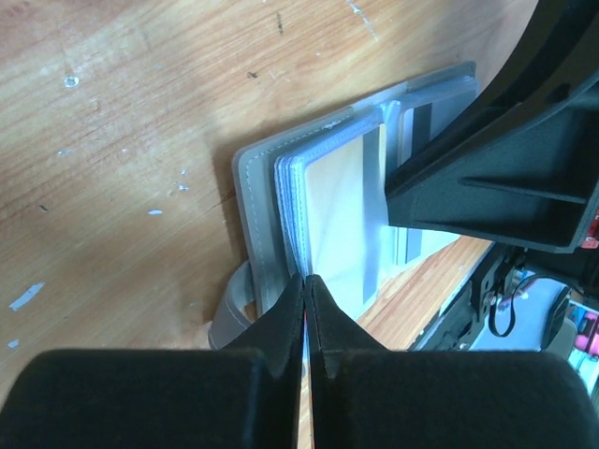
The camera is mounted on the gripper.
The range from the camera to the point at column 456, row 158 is 0.163 meters.
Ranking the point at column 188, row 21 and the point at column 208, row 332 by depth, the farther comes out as the point at column 208, row 332.
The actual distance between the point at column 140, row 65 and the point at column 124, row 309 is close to 0.070 meters.
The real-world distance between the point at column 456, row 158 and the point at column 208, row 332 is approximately 0.119 meters.
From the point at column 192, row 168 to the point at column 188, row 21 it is 0.040 meters.
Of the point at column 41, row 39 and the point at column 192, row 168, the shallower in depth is the point at column 41, row 39.
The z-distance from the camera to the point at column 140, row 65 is 0.103 meters.
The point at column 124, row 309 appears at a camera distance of 0.122 meters.
